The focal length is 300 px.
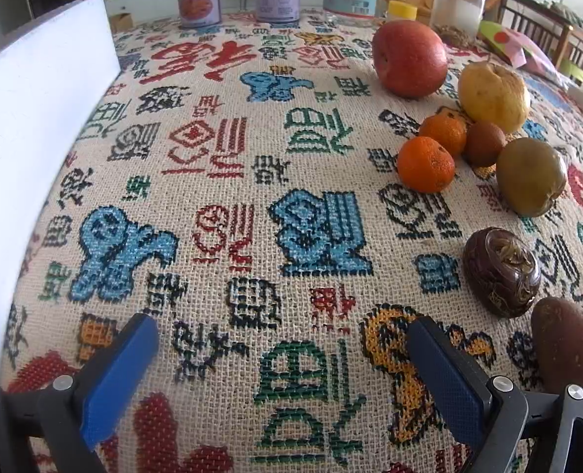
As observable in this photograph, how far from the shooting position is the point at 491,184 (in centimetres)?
16.8

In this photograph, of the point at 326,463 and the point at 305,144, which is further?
the point at 305,144

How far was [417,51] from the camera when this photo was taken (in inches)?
7.16

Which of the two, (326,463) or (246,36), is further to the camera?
(246,36)

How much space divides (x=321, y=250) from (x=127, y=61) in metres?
0.331

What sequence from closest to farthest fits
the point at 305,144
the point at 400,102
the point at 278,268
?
the point at 278,268
the point at 305,144
the point at 400,102

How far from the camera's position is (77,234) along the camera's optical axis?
0.136 meters

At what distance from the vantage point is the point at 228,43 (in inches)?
11.70

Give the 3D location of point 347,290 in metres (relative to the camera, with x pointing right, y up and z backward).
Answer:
(0.023, -0.023, -0.125)

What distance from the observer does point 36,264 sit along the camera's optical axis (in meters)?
0.123

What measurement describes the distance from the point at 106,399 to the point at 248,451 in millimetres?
52

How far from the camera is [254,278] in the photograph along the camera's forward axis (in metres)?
0.127

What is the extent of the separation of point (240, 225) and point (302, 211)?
0.031m

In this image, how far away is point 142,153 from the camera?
0.573ft

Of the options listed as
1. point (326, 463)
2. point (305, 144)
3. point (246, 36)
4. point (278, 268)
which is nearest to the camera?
point (326, 463)

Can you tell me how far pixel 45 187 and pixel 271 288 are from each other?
16.2 centimetres

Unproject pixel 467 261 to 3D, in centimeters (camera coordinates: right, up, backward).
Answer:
(8.1, -1.2, -12.3)

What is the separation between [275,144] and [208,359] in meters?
0.128

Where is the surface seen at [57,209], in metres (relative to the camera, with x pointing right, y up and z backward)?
(-0.144, 0.016, -0.146)

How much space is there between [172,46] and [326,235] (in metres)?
0.324

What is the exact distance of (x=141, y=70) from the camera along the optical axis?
0.855ft

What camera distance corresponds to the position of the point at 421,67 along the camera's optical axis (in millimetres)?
188

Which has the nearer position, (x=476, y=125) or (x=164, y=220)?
(x=164, y=220)
